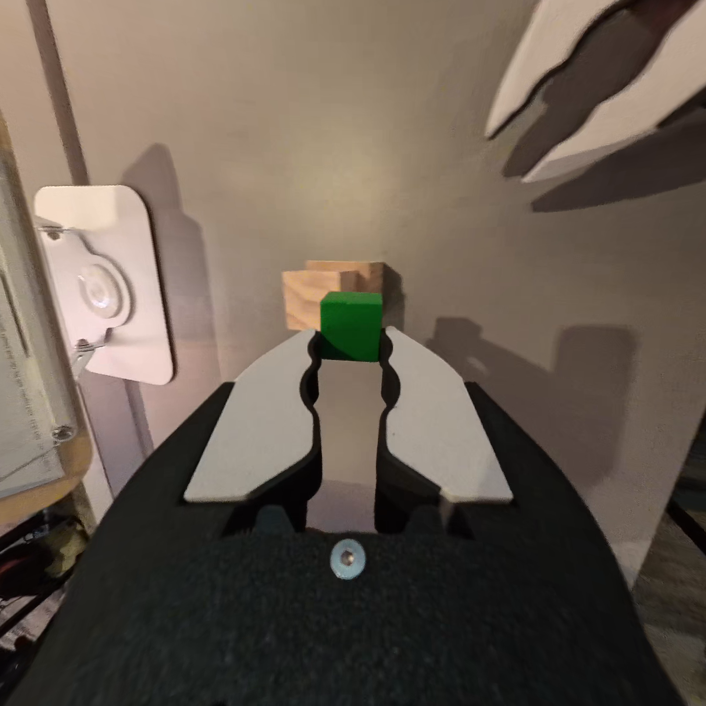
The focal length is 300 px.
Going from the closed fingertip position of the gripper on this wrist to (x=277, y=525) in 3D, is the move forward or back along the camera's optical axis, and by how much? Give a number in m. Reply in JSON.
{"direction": "back", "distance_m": 0.087}

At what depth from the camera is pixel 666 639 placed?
1.11 meters

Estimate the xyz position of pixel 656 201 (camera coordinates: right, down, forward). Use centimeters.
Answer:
(20.3, -10.1, 19.8)

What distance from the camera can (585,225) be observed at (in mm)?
213

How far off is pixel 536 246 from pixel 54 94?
0.48m

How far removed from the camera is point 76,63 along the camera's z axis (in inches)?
11.24

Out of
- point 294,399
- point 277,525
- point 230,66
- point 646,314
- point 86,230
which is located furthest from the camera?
point 86,230

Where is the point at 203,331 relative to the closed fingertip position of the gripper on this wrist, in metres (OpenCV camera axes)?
(-0.170, -0.015, 0.196)

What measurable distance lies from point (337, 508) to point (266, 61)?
17.52 inches

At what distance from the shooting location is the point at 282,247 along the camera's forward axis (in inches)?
11.13

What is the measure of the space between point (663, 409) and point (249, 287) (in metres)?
0.37

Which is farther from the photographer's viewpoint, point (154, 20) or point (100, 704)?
point (154, 20)

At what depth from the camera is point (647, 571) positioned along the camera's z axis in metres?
1.05

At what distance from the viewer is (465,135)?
0.712 ft

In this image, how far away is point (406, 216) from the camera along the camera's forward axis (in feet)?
0.80

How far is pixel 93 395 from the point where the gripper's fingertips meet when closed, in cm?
47.7

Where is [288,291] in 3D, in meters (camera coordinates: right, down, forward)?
(-0.043, -0.041, 0.197)

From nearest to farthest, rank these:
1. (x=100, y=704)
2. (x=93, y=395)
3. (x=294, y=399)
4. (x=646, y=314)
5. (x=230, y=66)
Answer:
(x=100, y=704) < (x=294, y=399) < (x=646, y=314) < (x=230, y=66) < (x=93, y=395)

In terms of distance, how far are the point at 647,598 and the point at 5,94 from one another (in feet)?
6.60

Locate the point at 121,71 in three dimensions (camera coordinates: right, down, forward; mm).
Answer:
(-215, -261, 275)

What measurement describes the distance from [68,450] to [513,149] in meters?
0.43

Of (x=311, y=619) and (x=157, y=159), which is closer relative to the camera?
(x=311, y=619)

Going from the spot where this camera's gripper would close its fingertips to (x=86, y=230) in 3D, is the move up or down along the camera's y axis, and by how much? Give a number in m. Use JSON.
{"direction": "up", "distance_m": 0.131}

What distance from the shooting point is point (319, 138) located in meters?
0.24

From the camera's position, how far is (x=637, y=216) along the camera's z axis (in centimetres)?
20.3
